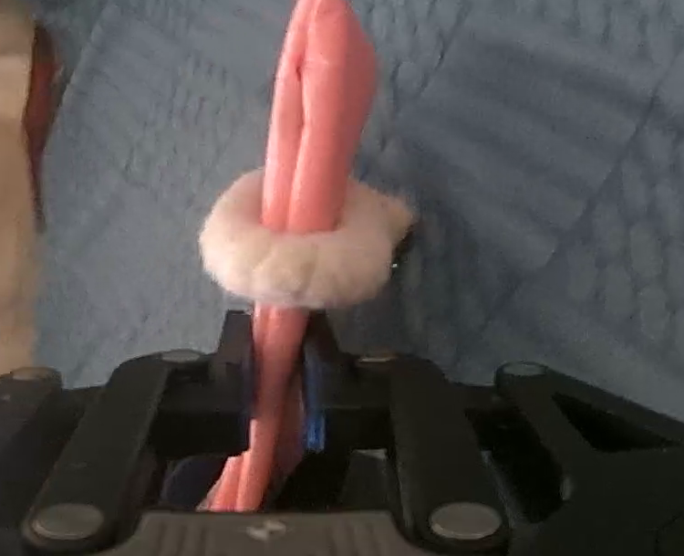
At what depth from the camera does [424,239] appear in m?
0.19

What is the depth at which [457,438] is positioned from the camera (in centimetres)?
7.8

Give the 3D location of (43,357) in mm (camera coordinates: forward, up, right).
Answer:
(309, -42, -144)

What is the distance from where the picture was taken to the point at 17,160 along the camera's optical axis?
31.3cm

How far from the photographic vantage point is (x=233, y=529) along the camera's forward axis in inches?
2.42

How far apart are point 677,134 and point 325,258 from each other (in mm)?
95

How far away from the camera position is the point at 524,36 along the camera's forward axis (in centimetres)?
17.3

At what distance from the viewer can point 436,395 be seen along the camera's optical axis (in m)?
0.09

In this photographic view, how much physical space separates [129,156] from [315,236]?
18.5 centimetres

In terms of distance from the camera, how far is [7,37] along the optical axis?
307mm

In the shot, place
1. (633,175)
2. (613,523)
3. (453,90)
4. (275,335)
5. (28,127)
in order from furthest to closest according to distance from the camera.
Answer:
(28,127) > (453,90) > (633,175) > (275,335) > (613,523)

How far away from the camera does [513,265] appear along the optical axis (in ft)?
0.56

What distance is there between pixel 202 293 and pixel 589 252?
0.439ft

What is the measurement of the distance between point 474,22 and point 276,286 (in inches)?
4.38

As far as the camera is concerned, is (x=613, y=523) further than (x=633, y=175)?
No

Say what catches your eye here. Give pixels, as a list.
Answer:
- fluffy white ring [300, 253]

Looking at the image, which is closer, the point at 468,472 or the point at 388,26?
the point at 468,472

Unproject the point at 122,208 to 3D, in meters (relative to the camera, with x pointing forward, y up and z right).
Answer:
(0.274, 0.028, -0.092)
